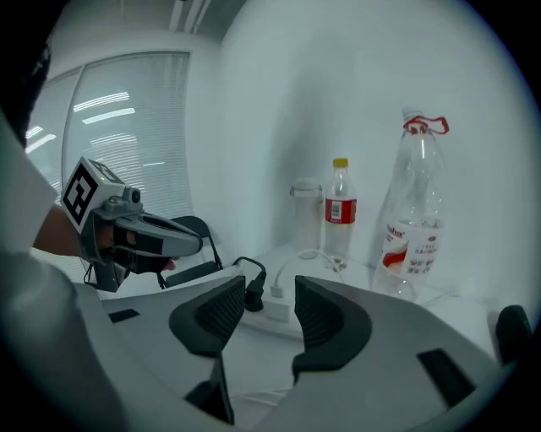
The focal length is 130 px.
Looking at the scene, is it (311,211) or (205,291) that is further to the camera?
(311,211)

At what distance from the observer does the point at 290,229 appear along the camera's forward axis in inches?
16.40

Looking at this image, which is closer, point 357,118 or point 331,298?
point 331,298

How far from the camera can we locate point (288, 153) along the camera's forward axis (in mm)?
347

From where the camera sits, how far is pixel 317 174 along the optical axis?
1.000 ft

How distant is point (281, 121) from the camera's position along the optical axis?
335 millimetres

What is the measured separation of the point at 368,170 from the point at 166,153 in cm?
120.7

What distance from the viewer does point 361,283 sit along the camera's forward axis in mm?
212

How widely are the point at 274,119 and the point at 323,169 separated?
9.26 inches

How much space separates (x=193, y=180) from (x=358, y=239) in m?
1.086

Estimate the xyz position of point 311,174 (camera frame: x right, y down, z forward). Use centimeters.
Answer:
(10.6, -10.4, 31.6)

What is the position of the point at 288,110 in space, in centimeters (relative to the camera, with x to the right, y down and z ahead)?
(5.1, -29.4, 30.4)

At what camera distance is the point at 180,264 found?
915mm

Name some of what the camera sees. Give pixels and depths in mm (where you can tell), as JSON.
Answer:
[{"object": "black plug", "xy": [253, 292]}, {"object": "small white charger", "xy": [278, 295]}, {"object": "power strip", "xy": [257, 320], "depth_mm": 165}]

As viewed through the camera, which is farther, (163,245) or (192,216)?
(192,216)

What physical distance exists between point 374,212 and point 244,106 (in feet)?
2.084

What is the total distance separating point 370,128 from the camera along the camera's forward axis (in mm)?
187

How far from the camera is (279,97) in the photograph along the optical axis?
314 mm
